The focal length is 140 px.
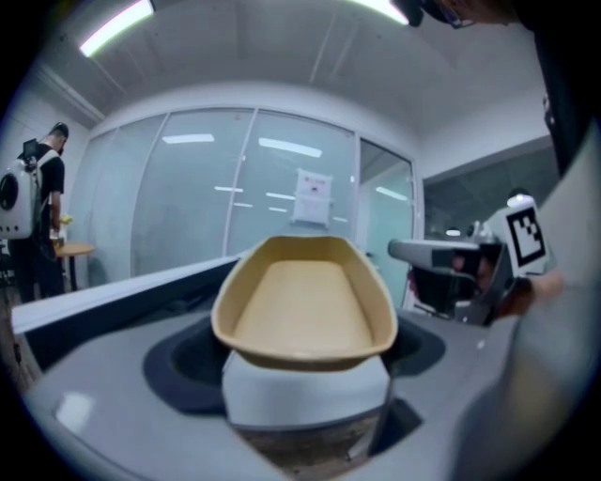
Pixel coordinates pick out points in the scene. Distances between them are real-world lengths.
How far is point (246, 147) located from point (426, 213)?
2.21m

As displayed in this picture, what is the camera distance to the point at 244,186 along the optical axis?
3.527 feet

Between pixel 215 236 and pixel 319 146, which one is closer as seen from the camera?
pixel 215 236

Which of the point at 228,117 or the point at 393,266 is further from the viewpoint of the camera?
the point at 393,266

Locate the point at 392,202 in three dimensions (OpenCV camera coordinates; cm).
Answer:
(109.3, -46.2, 150.0)

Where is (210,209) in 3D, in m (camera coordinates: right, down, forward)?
(-0.741, -0.252, 1.023)

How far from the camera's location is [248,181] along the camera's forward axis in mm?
1080

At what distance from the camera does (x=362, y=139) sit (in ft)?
4.37

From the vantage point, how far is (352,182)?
4.150 feet

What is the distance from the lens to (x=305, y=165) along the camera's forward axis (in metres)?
1.18

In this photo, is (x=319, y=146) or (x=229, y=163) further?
(x=319, y=146)

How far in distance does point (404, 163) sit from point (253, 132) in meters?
1.88

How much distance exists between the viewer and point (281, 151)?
113.4 centimetres

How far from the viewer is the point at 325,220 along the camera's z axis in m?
1.20

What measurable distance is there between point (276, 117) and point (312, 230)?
46.36 inches

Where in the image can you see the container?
(305, 306)

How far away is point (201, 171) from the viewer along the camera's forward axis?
100.0 cm

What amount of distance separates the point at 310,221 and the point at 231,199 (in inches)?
26.50
